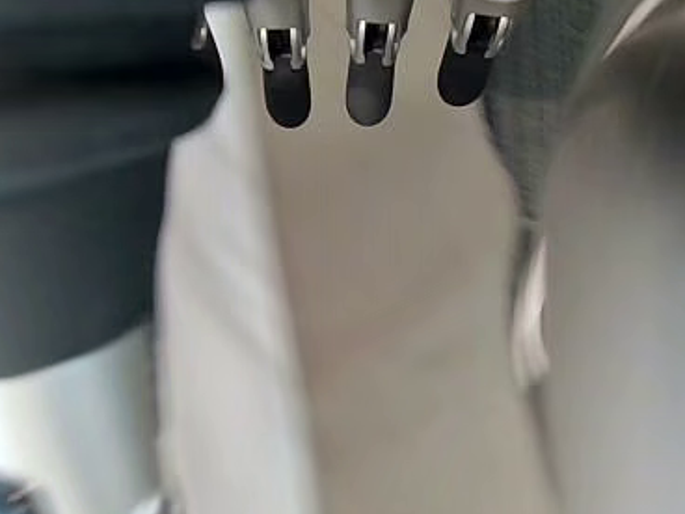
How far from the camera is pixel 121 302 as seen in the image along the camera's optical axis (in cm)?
7.3

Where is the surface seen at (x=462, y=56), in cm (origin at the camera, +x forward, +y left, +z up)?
(14.5, -3.1, 5.2)

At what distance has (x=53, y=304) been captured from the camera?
67 millimetres

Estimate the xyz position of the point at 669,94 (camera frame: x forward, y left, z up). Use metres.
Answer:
(0.193, -0.111, 0.055)

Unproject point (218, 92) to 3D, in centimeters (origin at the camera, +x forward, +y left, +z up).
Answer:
(6.4, 1.4, 1.9)

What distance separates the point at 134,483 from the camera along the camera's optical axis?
0.084 meters

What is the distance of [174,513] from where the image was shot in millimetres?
92

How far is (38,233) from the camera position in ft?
0.203

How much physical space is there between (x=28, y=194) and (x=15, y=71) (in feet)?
0.042

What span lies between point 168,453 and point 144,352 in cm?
24.6

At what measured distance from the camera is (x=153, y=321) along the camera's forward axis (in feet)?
0.262

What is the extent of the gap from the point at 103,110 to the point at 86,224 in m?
0.015

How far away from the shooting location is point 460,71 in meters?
0.150

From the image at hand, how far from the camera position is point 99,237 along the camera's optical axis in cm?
6.6

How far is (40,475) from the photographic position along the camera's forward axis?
0.076 m
